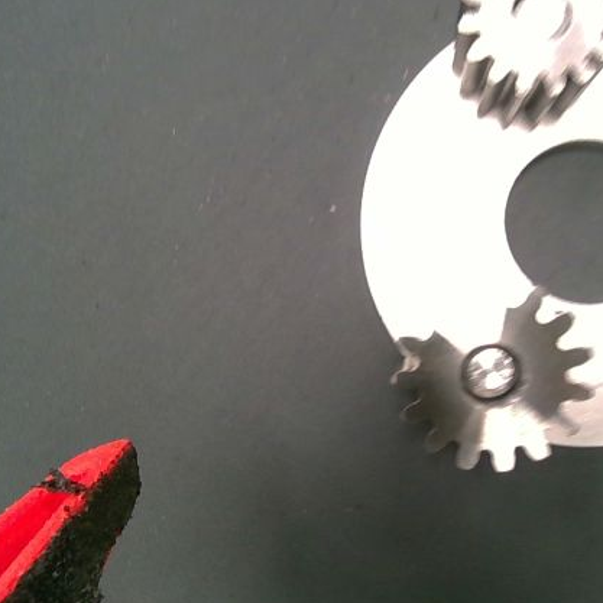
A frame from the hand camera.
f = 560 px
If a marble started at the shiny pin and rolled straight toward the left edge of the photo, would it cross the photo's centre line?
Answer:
yes
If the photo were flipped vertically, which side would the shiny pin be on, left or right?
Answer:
right
